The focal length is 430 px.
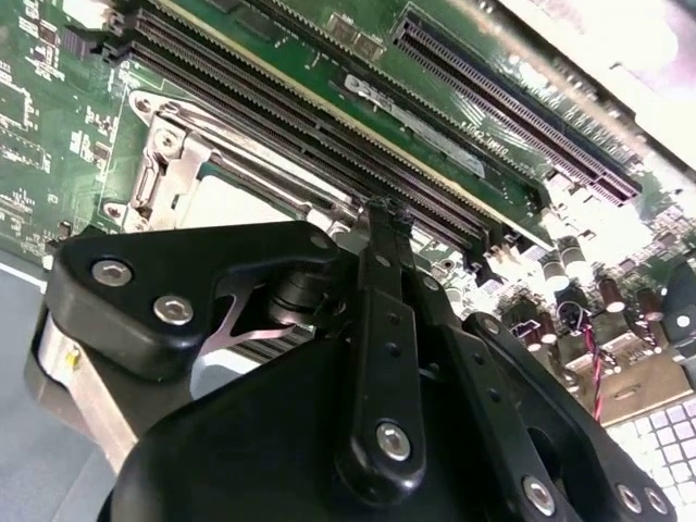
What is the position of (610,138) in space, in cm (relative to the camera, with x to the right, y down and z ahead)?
(8.0, -3.7, 13.0)

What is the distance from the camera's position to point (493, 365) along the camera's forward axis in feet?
0.294

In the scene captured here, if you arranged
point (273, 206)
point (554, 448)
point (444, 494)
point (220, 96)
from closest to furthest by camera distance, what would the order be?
1. point (444, 494)
2. point (554, 448)
3. point (220, 96)
4. point (273, 206)

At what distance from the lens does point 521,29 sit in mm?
113

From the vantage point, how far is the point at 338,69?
11.6cm

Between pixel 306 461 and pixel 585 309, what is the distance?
0.141 meters

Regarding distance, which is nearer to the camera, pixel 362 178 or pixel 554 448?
pixel 554 448

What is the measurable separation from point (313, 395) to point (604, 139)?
0.118 m

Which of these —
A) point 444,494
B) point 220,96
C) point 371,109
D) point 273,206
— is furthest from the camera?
point 273,206

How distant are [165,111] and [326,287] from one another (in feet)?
0.280

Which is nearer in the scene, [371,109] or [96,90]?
[371,109]

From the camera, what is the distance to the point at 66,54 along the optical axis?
137mm

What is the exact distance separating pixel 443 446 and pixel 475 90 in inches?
3.56

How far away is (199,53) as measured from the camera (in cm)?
12.7

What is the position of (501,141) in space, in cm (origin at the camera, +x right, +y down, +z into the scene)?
(4.9, -3.7, 13.7)

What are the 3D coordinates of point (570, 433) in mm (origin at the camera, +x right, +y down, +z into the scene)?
(47, 36, 89)

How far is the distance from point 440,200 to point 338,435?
0.105 m

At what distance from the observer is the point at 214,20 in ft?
0.316

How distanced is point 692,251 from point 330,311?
0.136 metres

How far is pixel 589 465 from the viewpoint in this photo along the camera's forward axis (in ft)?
0.267

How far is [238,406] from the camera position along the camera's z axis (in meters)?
0.065

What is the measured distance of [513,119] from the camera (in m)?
0.120
